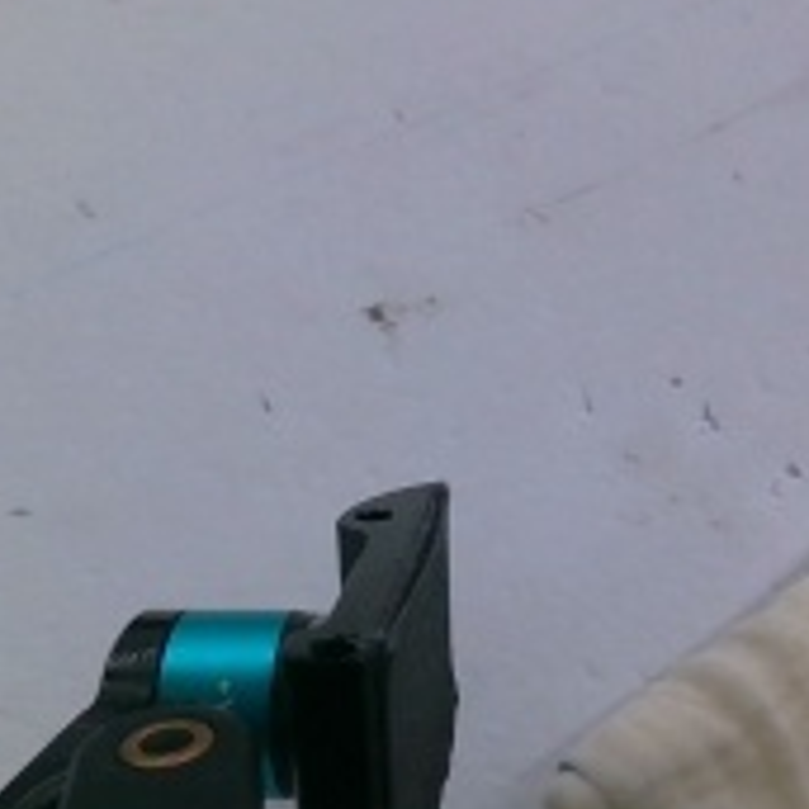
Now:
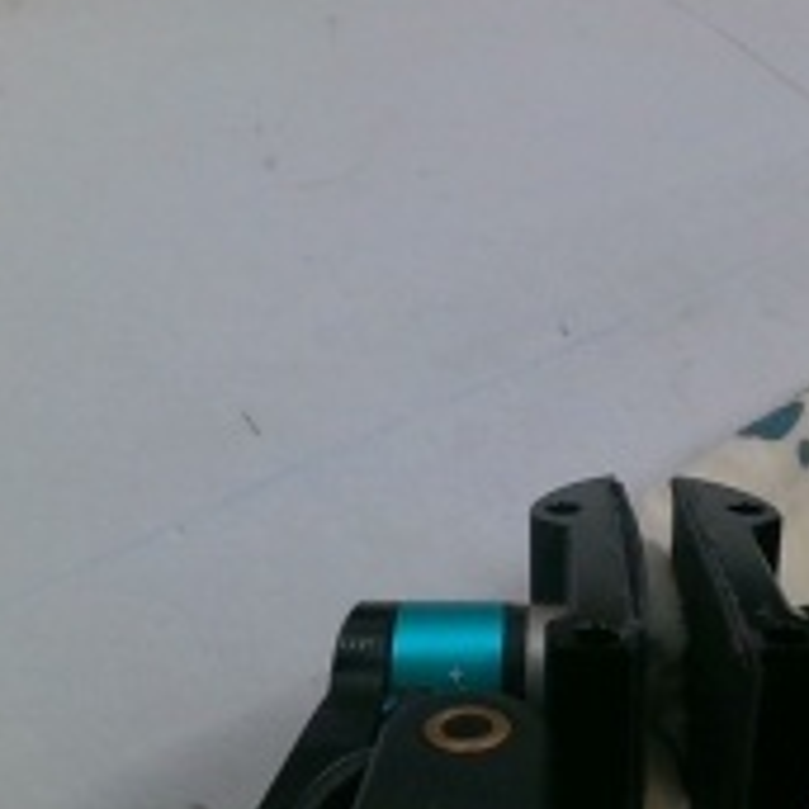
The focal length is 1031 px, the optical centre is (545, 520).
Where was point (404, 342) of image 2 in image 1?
[239, 135]
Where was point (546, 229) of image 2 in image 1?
[387, 32]
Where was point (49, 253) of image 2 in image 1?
out of view
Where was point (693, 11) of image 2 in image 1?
out of view
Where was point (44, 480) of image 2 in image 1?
out of view
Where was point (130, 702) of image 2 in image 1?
out of view
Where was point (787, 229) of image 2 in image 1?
[638, 16]
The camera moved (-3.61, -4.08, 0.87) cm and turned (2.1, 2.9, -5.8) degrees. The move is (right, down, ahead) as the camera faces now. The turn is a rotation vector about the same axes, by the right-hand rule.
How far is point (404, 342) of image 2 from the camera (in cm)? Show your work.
In image 1: (239, 135)
Lens distortion: small
With the camera's turn undone = (239, 135) rotated by (-2.1, -2.9, 5.8) degrees = (225, 140)
Parallax in y = 140 - 342 = -202 px
Pixels from centre = 140 - 520 = -380 px
Depth = (focal length * move down - pixels from centre * move ahead) / parallax = (1031 * (-4.08) - (-380) * 0.87) / (-202) = (-4206.48 - (-330.6)) / (-202) = -3875.88 / (-202) = 19.2 cm
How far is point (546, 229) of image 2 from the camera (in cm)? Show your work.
In image 1: (387, 32)
Lens distortion: small
With the camera's turn undone = (387, 32) rotated by (-2.1, -2.9, 5.8) degrees = (384, 58)
Parallax in y = 58 - 229 = -171 px
Pixels from centre = 58 - 520 = -462 px
Depth = (focal length * move down - pixels from centre * move ahead) / parallax = (1031 * (-4.08) - (-462) * 0.87) / (-171) = (-4206.48 - (-401.94)) / (-171) = -3804.54 / (-171) = 22.2 cm
